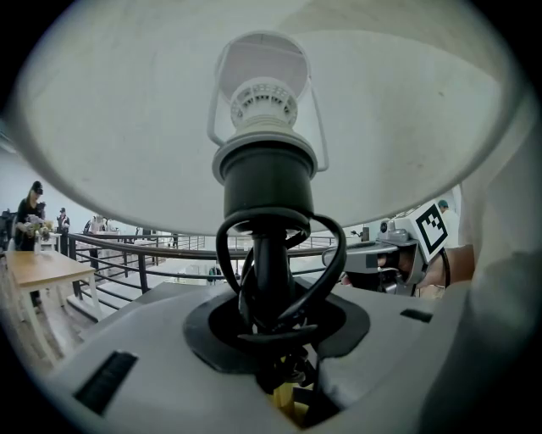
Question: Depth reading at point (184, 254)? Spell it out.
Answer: Thirty-eight inches.

